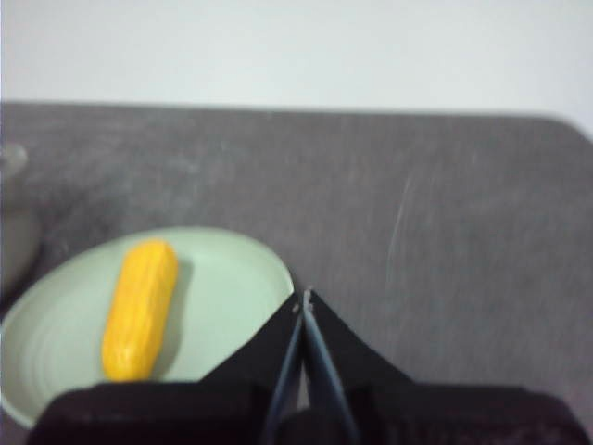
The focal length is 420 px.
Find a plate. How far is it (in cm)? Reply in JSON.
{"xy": [233, 282], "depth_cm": 35.1}
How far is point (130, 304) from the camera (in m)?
0.284
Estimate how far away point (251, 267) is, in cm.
35.6
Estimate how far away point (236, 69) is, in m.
0.752
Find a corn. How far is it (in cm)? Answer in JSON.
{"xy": [132, 337], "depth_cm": 26.3}
